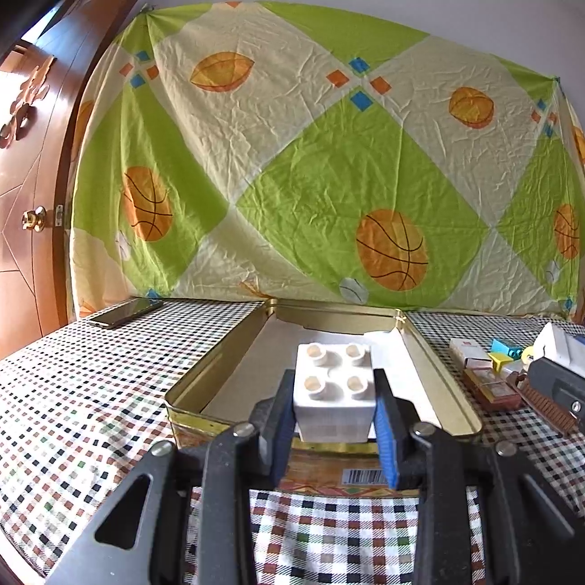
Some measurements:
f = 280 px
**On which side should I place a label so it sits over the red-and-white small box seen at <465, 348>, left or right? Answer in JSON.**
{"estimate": "right"}

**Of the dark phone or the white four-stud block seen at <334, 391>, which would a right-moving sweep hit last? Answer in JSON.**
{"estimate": "the white four-stud block"}

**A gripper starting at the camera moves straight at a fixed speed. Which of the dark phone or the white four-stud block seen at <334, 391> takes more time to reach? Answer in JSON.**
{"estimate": "the dark phone"}

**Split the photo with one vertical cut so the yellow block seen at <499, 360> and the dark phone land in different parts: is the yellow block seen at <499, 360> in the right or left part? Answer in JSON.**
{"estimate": "right"}

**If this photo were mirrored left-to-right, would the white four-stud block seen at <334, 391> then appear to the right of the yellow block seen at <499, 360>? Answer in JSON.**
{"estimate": "yes"}

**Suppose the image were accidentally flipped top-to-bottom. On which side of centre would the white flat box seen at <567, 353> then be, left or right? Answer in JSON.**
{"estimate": "right"}

